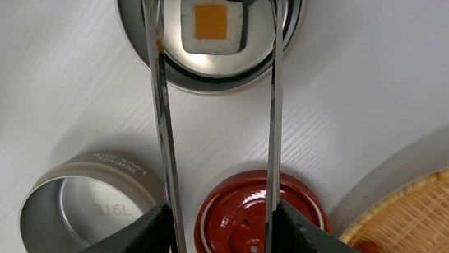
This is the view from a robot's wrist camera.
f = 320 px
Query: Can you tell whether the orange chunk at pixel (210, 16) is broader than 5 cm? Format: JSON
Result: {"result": false}
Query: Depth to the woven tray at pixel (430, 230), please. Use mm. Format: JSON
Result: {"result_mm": 272}
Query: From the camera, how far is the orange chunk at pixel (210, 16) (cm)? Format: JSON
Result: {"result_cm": 20.6}
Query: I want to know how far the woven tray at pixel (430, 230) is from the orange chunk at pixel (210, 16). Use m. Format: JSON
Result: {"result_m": 0.247}
